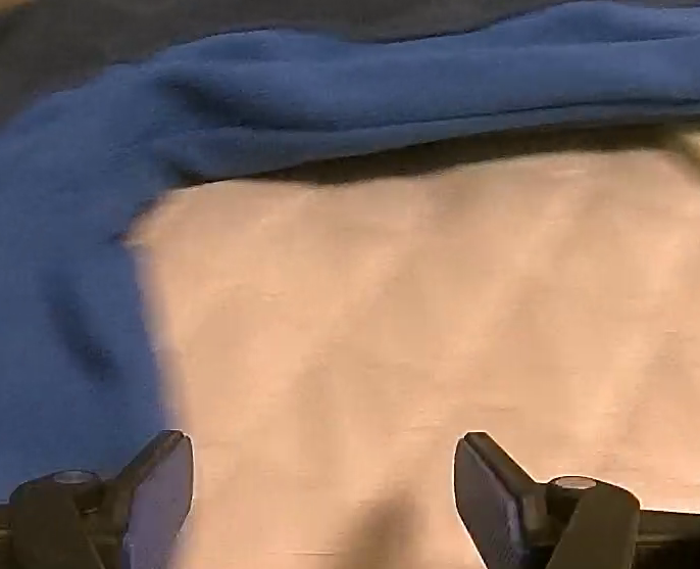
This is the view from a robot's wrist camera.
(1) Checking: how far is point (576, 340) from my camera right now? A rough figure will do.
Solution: 8 inches
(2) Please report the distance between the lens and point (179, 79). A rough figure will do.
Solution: 10 inches
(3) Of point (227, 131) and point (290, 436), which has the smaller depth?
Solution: point (290, 436)
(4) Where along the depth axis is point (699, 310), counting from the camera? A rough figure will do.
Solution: 8 inches
